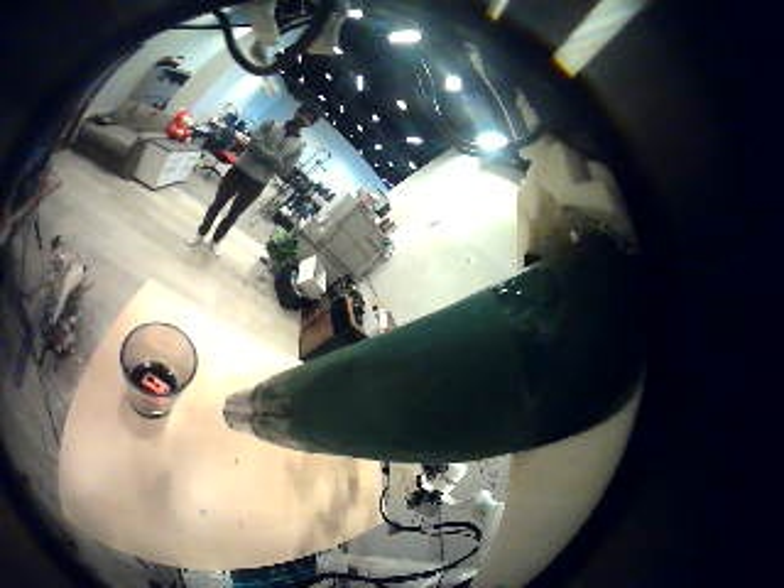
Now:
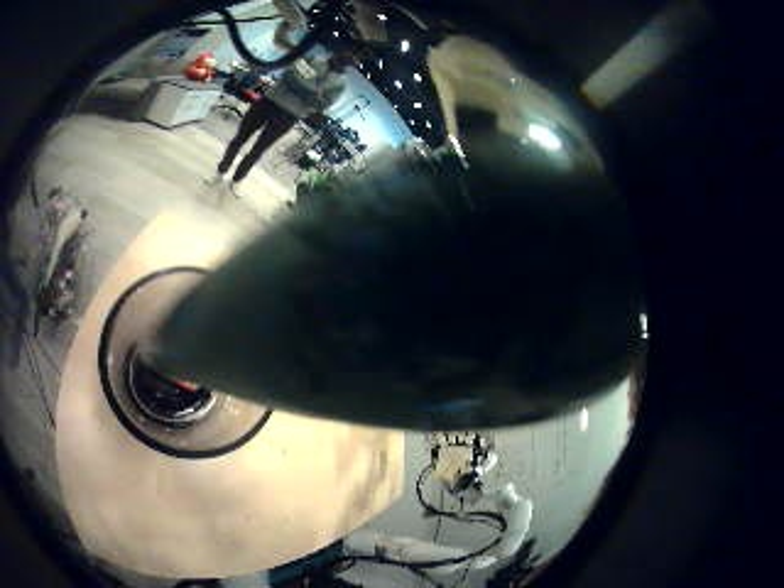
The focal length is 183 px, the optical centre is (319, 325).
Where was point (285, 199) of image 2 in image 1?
[260, 256]
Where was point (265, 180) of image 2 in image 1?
[242, 238]
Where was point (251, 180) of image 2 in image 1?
[229, 239]
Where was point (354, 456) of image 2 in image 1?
[315, 481]
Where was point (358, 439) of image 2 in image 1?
[318, 463]
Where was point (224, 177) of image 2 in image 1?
[204, 239]
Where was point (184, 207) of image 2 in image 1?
[170, 267]
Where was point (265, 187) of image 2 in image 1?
[242, 245]
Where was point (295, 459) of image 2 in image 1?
[247, 472]
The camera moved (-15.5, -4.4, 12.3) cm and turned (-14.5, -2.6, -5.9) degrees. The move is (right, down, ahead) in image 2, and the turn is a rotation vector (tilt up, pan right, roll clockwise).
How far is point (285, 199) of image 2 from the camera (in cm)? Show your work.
Same point in image 1: (260, 256)
Lens distortion: too large to triangulate
Depth ≈ 197.4 cm
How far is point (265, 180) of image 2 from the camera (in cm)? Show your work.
Same point in image 1: (242, 238)
Lens distortion: too large to triangulate
Depth ≈ 179.0 cm
